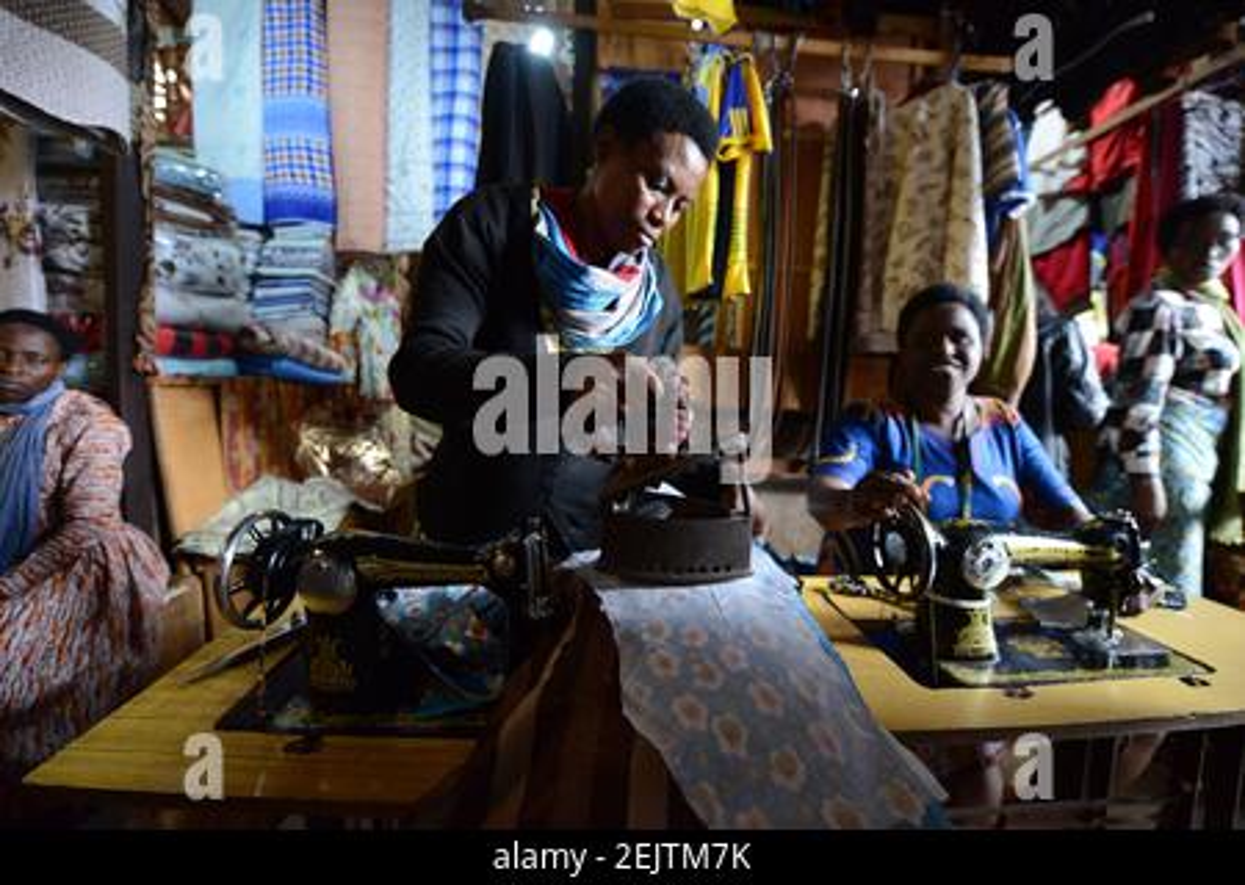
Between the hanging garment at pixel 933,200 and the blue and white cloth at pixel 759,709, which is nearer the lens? blue and white cloth
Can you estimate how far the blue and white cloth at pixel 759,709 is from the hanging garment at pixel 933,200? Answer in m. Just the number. 2.16
